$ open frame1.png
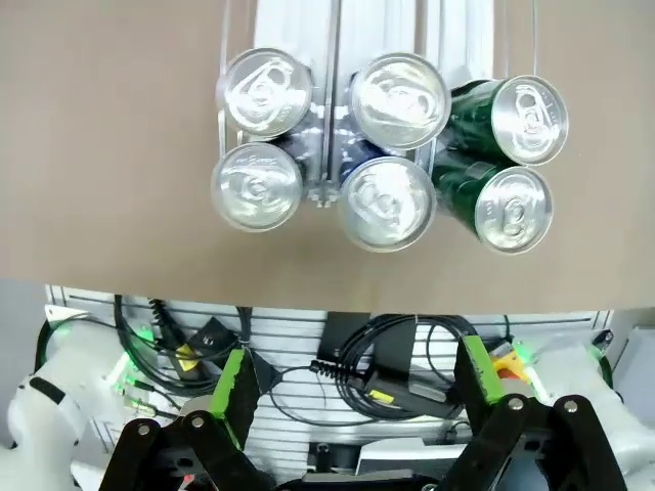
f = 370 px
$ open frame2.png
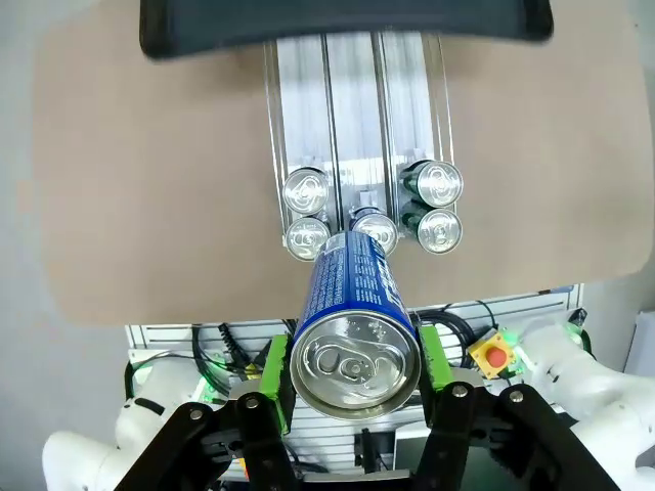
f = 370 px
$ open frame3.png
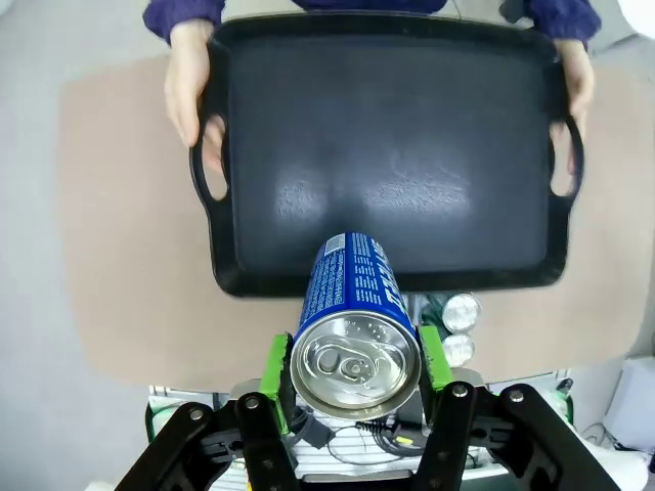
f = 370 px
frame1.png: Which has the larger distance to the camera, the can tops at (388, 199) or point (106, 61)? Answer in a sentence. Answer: Checking the can tops at (388, 199) against point (106, 61), the farther from the camera turns out to be point (106, 61).
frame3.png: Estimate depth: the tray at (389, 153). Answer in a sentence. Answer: From the lens, the tray at (389, 153) is about 14.3 inches away.
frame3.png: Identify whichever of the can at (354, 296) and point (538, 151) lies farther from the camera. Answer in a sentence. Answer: When the can at (354, 296) and point (538, 151) are compared by camera distance, the farther is point (538, 151).
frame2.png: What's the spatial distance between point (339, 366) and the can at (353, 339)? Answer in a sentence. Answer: Between point (339, 366) and the can at (353, 339), the distance is 0.5 inches.
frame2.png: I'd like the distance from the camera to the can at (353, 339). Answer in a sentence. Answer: The can at (353, 339) sits 5.1 inches from the camera.
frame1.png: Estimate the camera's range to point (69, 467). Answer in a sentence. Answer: Point (69, 467) lies at roughly 13.6 inches from the camera.
